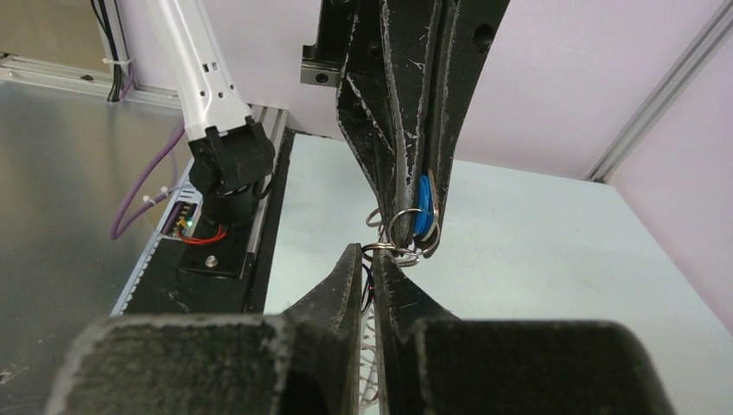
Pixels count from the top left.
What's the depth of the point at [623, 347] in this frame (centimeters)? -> 3.3 cm.
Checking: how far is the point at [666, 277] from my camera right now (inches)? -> 25.0 in.
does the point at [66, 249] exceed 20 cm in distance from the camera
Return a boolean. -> True
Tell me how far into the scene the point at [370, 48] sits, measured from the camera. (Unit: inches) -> 5.9 in.
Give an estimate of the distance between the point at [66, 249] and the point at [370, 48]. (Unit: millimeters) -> 465 mm.
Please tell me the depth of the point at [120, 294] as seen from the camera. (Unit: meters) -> 0.406 m.
